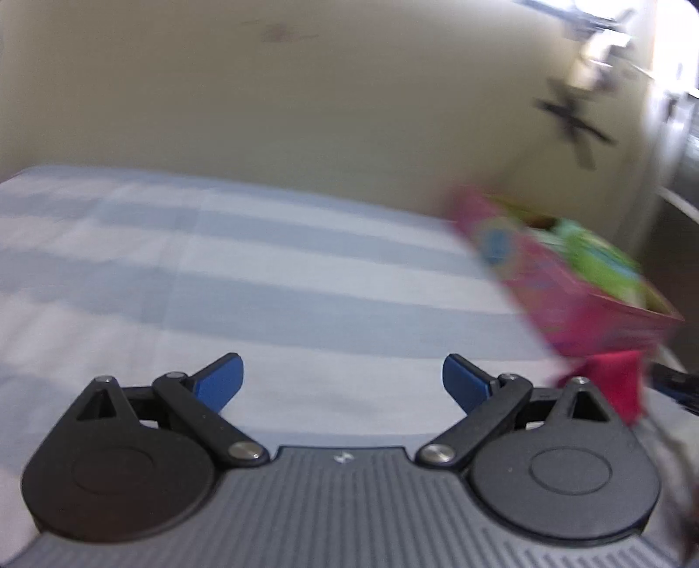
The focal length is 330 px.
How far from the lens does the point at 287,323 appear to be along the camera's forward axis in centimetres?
23.0

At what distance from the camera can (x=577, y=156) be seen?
1.523ft

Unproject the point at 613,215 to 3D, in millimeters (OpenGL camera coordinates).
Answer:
(628, 160, -545)

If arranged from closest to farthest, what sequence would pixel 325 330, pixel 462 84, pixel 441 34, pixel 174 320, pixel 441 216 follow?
pixel 174 320, pixel 325 330, pixel 441 34, pixel 462 84, pixel 441 216

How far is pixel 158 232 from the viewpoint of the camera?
285 mm

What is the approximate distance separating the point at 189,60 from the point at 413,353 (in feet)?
1.408

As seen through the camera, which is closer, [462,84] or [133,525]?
[133,525]

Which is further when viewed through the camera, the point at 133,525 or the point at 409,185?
the point at 409,185

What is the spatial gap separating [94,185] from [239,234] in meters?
0.249

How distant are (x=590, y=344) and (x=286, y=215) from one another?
0.369 meters

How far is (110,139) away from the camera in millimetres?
349

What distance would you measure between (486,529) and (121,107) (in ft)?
1.711

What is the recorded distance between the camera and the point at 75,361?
0.483ft

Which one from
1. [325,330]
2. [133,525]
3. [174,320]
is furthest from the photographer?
[325,330]

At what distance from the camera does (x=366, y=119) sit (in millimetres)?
403

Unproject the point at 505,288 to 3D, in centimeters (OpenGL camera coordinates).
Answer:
(18.9, -0.4, -34.1)

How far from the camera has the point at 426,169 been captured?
45.8 cm

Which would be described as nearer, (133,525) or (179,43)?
(133,525)

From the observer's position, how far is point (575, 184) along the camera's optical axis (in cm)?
50.0

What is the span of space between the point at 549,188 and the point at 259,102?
0.515m

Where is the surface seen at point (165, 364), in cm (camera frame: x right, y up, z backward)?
(-10.5, -4.8, -17.2)

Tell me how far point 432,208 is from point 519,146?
0.191 meters

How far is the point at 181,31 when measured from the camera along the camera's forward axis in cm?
28.8
